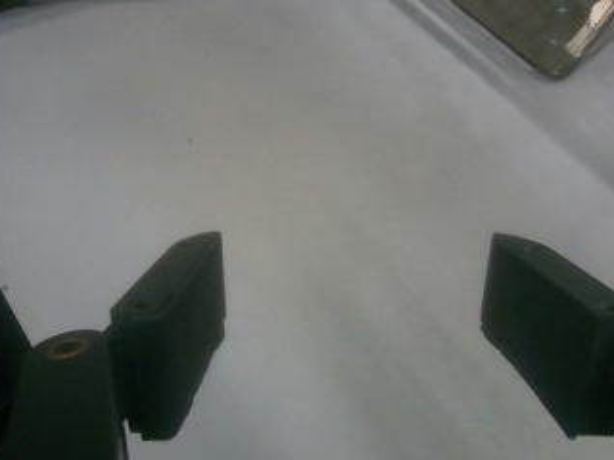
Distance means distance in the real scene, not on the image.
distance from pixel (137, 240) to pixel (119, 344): 13.4 cm
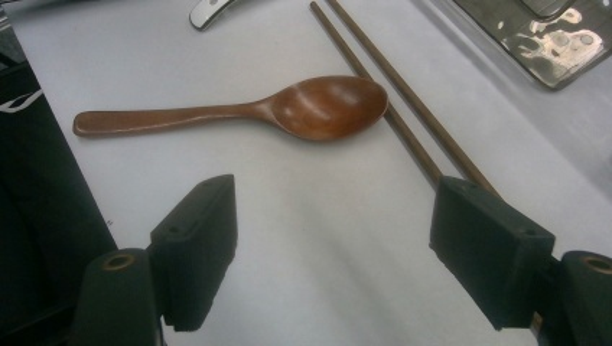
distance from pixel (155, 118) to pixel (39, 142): 13.5 cm
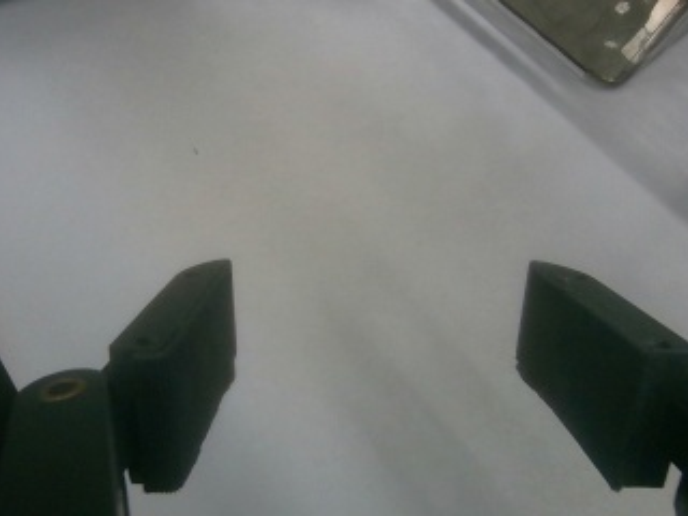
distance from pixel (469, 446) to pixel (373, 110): 14.2 cm
